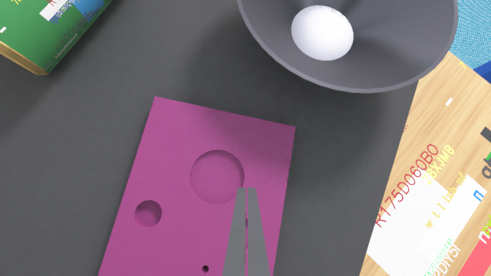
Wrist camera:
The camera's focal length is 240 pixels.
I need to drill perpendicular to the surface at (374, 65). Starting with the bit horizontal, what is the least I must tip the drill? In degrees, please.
46
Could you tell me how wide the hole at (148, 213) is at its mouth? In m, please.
0.019
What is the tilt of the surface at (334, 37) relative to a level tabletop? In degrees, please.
0
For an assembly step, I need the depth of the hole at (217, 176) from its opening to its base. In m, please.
0.003
